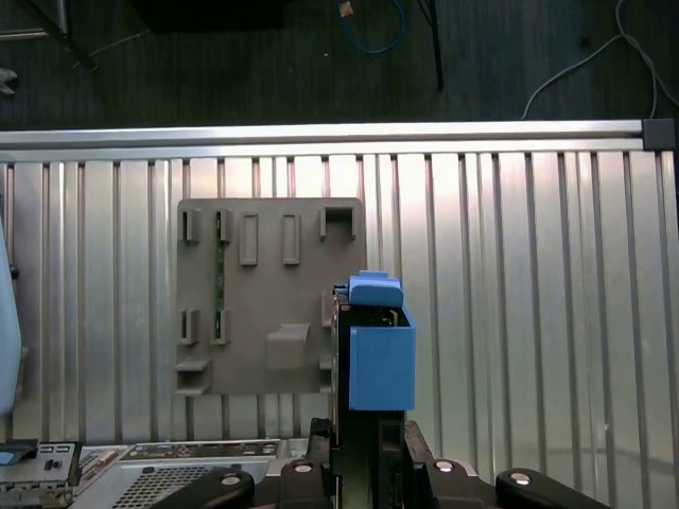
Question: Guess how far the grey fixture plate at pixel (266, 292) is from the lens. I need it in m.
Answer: The camera is 0.461 m from the grey fixture plate at pixel (266, 292).

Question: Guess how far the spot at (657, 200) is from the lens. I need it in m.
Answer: The camera is 0.491 m from the spot at (657, 200).

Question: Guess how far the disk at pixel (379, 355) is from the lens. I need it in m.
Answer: The camera is 0.113 m from the disk at pixel (379, 355).

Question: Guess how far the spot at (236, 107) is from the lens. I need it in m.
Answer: The camera is 1.308 m from the spot at (236, 107).

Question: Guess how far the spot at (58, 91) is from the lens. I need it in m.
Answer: The camera is 1.298 m from the spot at (58, 91).

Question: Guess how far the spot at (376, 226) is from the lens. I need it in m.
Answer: The camera is 0.480 m from the spot at (376, 226).

